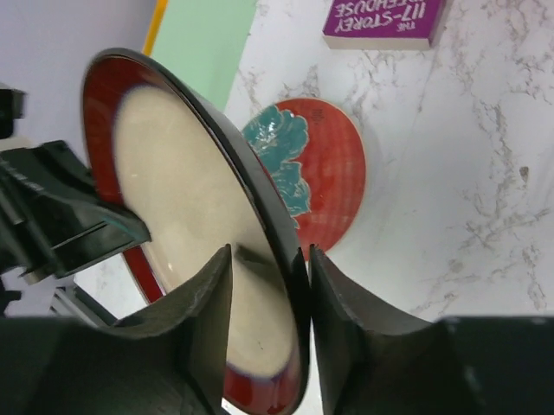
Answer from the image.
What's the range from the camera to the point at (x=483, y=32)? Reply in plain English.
Looks like 35 centimeters.
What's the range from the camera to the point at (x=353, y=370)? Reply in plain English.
6 centimeters or so.
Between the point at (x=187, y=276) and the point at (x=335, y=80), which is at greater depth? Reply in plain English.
It would be the point at (x=335, y=80).
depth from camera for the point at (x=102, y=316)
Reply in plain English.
Roughly 65 centimeters.
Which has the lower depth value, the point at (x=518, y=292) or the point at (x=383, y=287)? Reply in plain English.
The point at (x=518, y=292) is closest.
